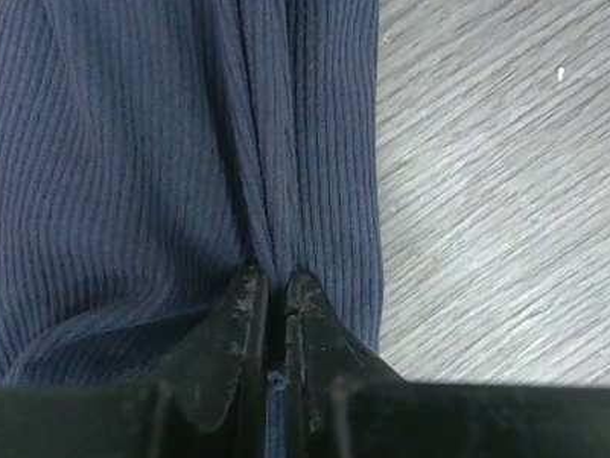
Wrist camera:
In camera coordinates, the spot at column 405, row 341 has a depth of 0.159 m.
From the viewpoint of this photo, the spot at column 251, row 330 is 0.105 m away.
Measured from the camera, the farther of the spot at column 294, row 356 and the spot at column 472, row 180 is the spot at column 472, row 180.
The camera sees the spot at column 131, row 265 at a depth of 0.144 m.
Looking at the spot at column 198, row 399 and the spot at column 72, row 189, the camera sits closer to the spot at column 198, row 399.
